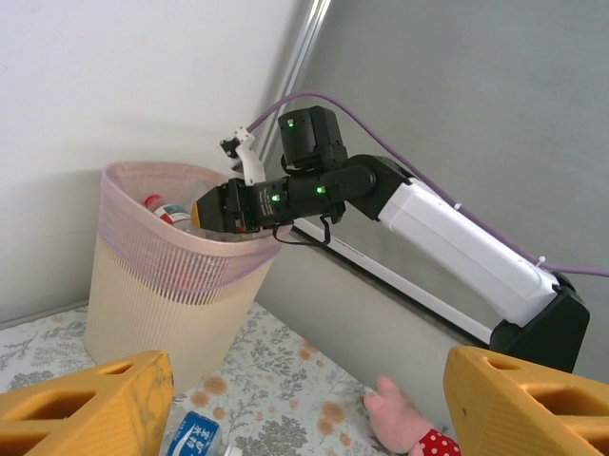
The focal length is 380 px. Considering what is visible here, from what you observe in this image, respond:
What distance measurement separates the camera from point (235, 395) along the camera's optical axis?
0.632m

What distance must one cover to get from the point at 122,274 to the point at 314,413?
412 mm

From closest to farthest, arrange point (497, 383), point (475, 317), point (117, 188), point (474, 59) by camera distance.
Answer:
1. point (497, 383)
2. point (117, 188)
3. point (474, 59)
4. point (475, 317)

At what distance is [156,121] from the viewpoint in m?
0.680

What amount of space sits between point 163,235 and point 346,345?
64.8 centimetres

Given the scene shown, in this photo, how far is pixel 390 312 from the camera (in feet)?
2.866

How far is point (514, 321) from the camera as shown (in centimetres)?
37.9

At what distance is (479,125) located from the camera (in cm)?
71.3

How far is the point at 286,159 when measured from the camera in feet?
1.500

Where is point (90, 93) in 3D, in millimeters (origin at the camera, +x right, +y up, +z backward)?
(-315, 203, -558)

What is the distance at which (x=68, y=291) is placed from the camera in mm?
701

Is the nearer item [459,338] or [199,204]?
[199,204]

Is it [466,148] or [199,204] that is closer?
[199,204]

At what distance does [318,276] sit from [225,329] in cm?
42.8

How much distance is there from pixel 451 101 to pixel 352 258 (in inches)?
15.51

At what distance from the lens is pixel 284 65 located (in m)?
0.861

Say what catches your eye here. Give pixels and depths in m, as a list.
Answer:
- pink plush toy [409,422]: 0.625 m
- bin [163,286]: 0.460 m
- blue-labelled bottle [195,436]: 0.473 m

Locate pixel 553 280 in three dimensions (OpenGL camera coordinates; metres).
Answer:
(0.253, -0.053, -0.371)
